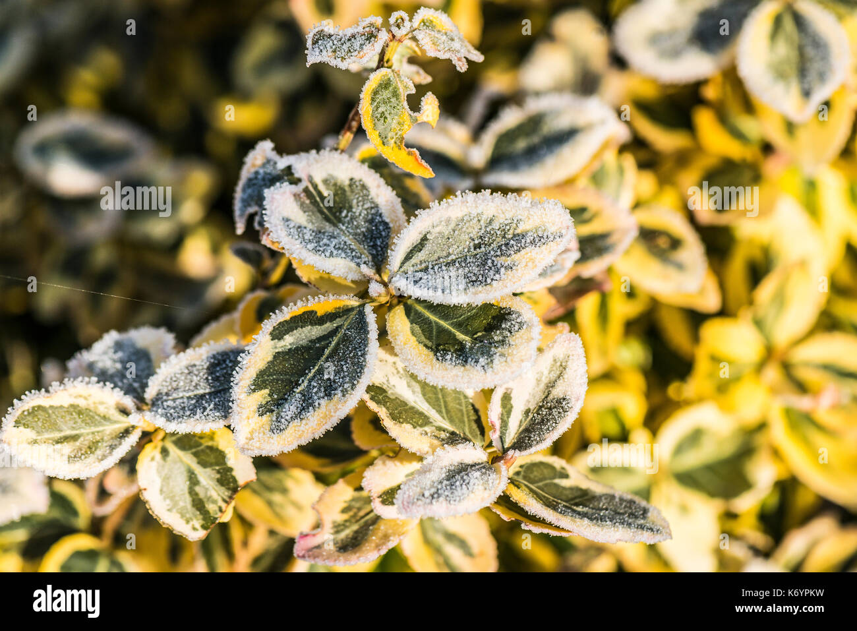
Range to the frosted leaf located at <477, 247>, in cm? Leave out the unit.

13.6

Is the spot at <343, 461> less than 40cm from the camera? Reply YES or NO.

YES.

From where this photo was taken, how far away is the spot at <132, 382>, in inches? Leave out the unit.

6.3

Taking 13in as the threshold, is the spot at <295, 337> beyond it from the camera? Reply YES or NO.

NO.

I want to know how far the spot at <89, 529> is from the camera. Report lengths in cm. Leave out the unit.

17.8

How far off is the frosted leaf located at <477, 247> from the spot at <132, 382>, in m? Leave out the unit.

0.069

